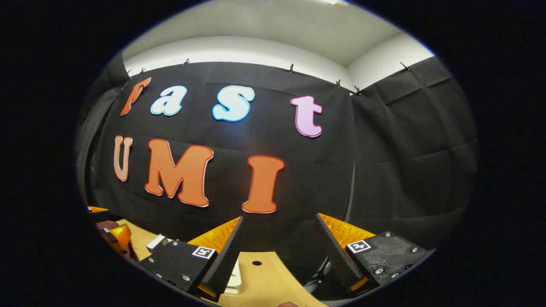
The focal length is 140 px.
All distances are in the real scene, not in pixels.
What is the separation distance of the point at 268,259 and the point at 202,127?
2.928ft

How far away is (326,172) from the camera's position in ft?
2.213

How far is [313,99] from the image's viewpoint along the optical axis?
0.720m

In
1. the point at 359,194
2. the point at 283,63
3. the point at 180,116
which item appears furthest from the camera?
the point at 283,63

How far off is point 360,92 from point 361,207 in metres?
0.931

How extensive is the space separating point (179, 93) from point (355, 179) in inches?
45.01

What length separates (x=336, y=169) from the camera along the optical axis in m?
0.688

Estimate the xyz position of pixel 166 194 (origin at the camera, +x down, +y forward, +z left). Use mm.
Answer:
(198, 476, 510)

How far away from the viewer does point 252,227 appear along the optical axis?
602 mm

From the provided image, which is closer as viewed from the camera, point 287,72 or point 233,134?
point 233,134

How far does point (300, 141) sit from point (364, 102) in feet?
2.049

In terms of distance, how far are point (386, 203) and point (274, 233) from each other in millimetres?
632

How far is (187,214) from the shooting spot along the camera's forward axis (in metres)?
0.509

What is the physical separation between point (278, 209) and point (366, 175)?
53.5 cm

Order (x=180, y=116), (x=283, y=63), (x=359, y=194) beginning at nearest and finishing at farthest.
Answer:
(x=180, y=116) → (x=359, y=194) → (x=283, y=63)

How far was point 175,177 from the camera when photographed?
0.492 metres

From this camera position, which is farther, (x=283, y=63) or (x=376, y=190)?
(x=283, y=63)

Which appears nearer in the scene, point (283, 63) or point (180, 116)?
point (180, 116)

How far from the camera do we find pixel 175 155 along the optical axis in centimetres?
49.7

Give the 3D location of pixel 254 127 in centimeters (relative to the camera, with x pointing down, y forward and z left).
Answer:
(-15.4, 60.4, 9.2)

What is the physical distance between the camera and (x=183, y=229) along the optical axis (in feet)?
1.664

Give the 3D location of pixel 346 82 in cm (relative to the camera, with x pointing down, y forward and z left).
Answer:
(-96.2, 117.2, -81.5)

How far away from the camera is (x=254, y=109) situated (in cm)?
61.9
